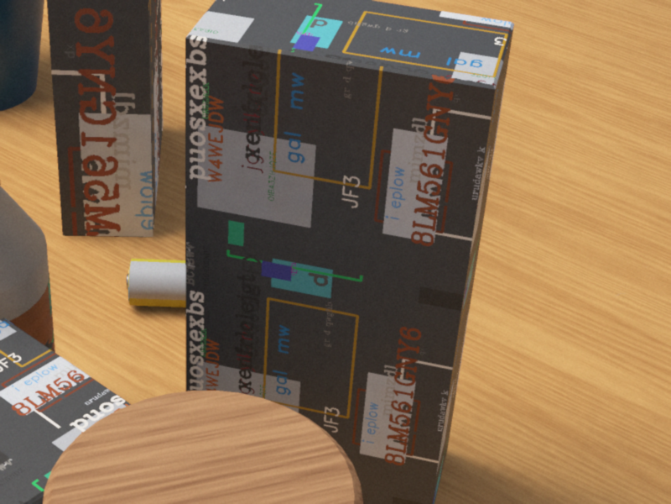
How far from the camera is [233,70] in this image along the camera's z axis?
0.335 metres

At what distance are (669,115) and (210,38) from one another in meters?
0.390

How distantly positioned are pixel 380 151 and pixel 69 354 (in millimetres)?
187

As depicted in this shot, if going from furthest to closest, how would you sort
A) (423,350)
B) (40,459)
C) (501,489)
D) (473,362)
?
(473,362), (501,489), (423,350), (40,459)

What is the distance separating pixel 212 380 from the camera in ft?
1.299

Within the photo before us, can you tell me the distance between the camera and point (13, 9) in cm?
58.9

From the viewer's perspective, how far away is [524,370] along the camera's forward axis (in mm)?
484

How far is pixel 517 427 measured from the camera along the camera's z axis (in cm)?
45.7

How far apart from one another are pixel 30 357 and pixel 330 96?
0.372ft

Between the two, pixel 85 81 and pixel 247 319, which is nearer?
pixel 247 319

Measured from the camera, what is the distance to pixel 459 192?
13.34 inches

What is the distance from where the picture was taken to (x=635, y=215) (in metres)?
0.580

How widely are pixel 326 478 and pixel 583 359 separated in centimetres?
23.8

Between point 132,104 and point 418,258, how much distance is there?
191mm

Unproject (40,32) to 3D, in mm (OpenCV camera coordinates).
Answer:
(-144, -107, 622)

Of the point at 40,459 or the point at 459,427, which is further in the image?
the point at 459,427

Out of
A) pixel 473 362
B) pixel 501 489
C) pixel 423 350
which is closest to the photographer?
pixel 423 350

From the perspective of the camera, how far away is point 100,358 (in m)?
0.474

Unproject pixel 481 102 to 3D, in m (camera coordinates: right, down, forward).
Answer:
(0.037, -0.038, 0.323)

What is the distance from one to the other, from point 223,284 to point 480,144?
0.091 m

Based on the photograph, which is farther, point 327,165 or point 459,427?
point 459,427

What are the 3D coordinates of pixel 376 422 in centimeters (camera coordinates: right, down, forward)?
(1.2, 5.2, 39.0)

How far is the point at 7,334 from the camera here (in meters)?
0.367
